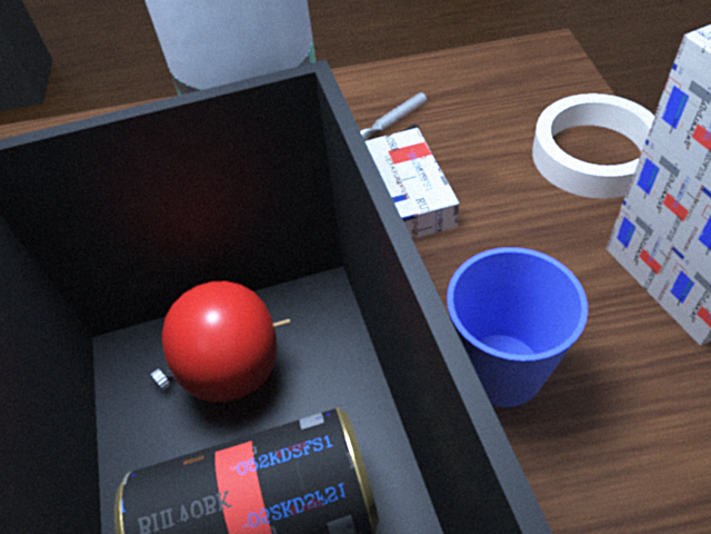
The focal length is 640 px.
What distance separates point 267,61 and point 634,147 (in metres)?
0.329

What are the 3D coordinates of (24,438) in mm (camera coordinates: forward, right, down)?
(301, -157, 81)

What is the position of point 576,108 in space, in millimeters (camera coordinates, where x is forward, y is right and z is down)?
(531, 183, -131)

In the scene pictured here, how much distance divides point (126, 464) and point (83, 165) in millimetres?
181

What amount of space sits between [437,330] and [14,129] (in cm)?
53.4

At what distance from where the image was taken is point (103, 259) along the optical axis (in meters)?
0.394

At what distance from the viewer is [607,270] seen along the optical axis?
452 millimetres

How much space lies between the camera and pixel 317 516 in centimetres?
30.6

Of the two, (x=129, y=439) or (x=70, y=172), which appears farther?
(x=129, y=439)

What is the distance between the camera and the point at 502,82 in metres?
0.591

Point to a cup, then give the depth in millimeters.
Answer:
(516, 319), 408 millimeters

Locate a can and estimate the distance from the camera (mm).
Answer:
(257,485), 306 mm

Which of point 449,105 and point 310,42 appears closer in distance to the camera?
point 310,42

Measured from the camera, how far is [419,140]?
51.0 cm

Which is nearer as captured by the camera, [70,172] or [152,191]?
[70,172]

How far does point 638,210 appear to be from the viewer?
41.4 centimetres

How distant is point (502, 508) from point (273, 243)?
0.262 m

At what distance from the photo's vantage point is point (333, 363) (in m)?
0.419

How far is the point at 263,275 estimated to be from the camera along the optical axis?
0.450 m
